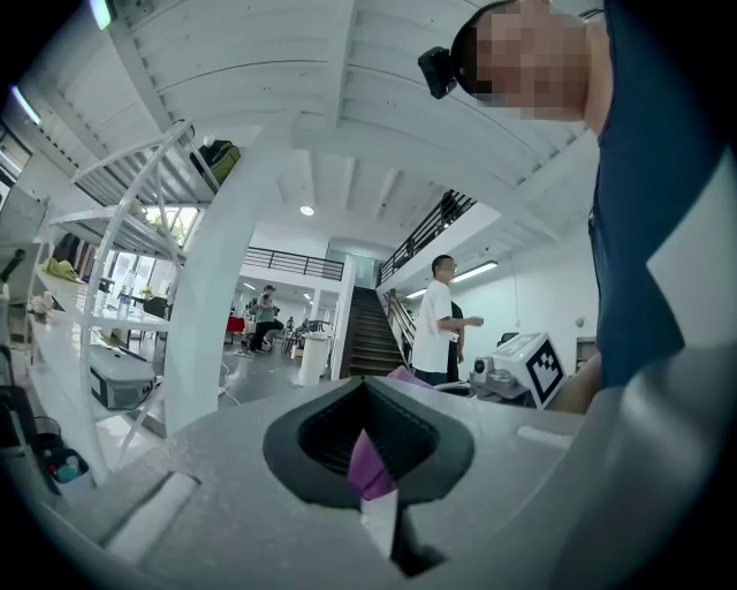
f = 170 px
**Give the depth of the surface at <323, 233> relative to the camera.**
The estimated depth of the surface at <323, 233> from the camera is 6.533 meters.

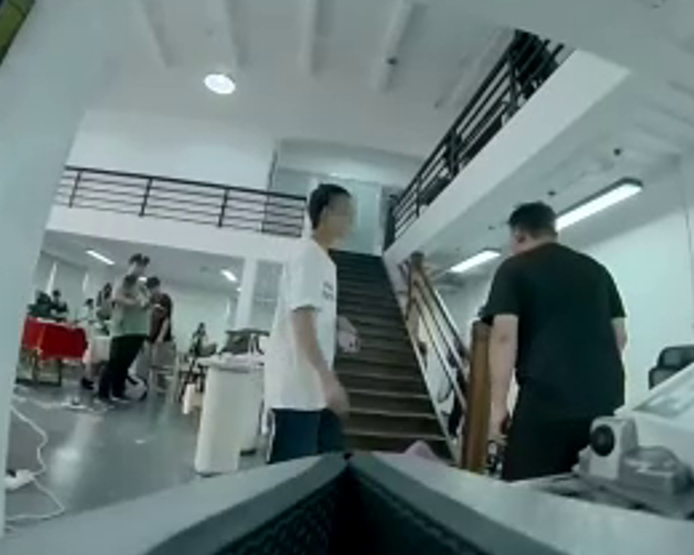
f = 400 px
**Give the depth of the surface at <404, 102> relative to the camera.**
The estimated depth of the surface at <404, 102> from the camera is 6.927 meters.

